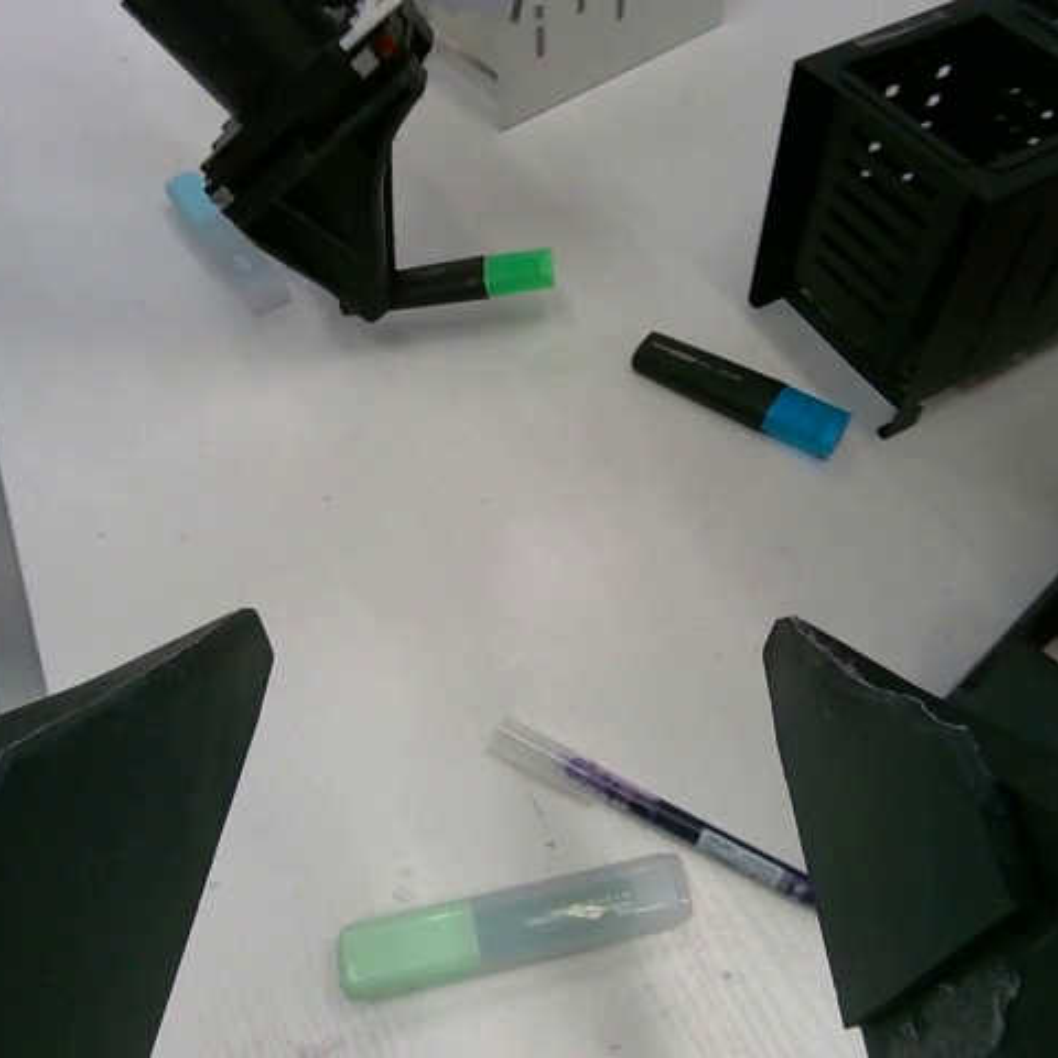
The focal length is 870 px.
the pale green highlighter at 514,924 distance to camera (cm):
28
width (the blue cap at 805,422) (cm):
3
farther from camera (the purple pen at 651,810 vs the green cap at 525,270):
green cap
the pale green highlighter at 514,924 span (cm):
12
